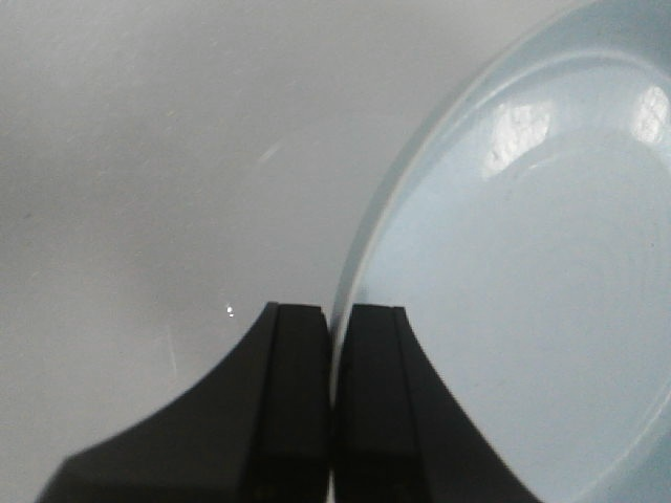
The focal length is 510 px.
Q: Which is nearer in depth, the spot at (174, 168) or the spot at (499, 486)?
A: the spot at (499, 486)
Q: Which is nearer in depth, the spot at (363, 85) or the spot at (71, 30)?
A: the spot at (71, 30)
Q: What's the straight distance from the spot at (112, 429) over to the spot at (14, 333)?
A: ~5.1cm
